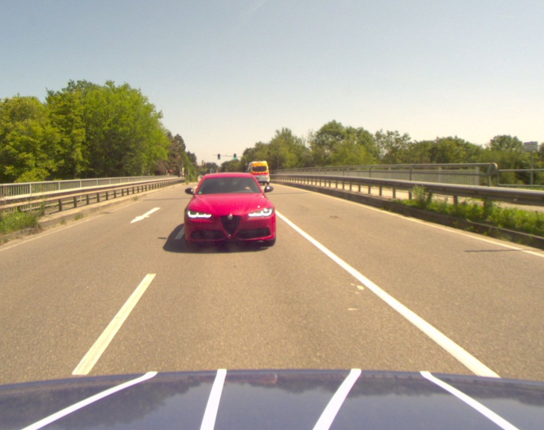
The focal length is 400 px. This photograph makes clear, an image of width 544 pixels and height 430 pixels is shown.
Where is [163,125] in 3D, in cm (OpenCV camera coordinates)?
(-1773, -1440, 6083)

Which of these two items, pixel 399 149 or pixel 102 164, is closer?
pixel 102 164

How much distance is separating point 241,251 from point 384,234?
12.4 feet

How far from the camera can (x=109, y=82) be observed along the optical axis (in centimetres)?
5777

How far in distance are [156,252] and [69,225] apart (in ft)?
18.5

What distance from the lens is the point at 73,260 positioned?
287 inches

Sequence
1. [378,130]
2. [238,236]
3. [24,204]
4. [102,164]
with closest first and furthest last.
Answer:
[238,236] < [24,204] < [102,164] < [378,130]

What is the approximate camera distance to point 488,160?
2945 inches

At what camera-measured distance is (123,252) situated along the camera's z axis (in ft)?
26.1

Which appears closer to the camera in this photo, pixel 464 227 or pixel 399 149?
pixel 464 227

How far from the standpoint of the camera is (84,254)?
7884 mm

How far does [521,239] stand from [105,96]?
51676 millimetres

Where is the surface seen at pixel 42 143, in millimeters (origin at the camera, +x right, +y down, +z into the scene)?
(-25626, -7818, 40493)

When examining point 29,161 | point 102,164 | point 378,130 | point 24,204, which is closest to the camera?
point 24,204

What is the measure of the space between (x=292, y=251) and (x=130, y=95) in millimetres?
56941

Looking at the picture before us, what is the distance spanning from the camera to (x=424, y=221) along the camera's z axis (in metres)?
11.8

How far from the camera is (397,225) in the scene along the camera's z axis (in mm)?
11546

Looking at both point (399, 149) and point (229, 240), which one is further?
point (399, 149)

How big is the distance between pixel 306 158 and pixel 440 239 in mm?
57848

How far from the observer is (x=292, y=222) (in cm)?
1208

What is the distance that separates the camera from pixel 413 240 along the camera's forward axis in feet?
30.1

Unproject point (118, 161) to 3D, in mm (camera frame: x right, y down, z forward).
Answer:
(-21313, -7296, 51754)

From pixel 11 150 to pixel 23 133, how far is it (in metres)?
5.94
